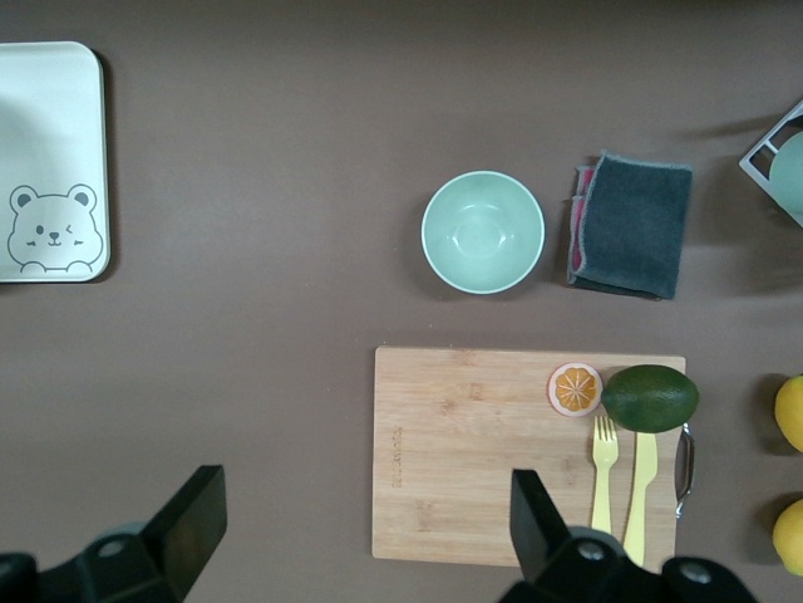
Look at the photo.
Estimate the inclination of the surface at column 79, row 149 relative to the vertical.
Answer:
around 89 deg
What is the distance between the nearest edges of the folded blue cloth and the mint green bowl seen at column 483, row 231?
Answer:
around 0.035 m
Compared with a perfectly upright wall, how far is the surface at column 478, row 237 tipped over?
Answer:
around 85 deg
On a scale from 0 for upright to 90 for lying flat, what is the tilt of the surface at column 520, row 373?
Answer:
around 88 deg
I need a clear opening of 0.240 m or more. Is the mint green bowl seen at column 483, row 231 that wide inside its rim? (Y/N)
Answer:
N
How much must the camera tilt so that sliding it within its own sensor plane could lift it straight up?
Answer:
around 85 deg
